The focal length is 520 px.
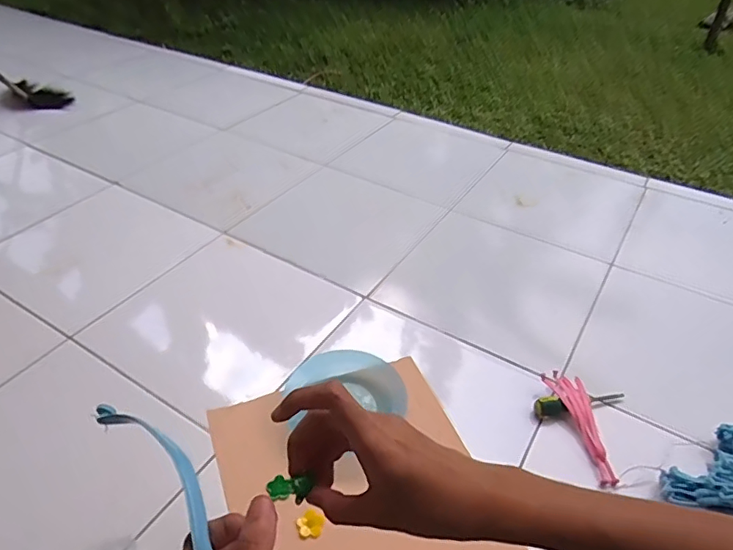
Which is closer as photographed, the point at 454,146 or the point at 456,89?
the point at 454,146

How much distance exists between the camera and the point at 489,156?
154.6 centimetres

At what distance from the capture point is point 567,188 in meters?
1.46

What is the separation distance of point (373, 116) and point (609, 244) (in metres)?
0.81

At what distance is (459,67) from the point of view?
249.4cm

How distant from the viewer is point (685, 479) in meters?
0.72

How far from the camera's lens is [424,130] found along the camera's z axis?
159.9cm

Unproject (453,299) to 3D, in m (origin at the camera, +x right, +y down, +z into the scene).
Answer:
(0.402, 0.114, 2.416)

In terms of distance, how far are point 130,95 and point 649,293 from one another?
1.72m

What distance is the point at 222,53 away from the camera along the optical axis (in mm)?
2476

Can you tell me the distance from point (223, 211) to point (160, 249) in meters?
0.17

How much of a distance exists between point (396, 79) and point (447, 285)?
0.96 m

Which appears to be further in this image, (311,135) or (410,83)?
(410,83)

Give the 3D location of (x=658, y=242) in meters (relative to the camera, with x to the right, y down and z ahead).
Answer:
(0.792, -0.088, 1.415)

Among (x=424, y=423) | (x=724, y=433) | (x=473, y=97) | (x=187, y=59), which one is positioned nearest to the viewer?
(x=424, y=423)

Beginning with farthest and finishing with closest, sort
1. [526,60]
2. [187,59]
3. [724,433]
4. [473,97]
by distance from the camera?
1. [526,60]
2. [473,97]
3. [187,59]
4. [724,433]

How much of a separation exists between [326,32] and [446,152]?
1472 mm

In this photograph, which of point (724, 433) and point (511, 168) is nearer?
point (724, 433)

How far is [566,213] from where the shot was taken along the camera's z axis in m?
1.53

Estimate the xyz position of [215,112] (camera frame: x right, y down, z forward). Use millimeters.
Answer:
(-519, -557, 1790)

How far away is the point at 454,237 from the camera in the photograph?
2220 millimetres

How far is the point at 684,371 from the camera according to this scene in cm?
122.0

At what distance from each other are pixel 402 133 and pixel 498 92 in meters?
0.94
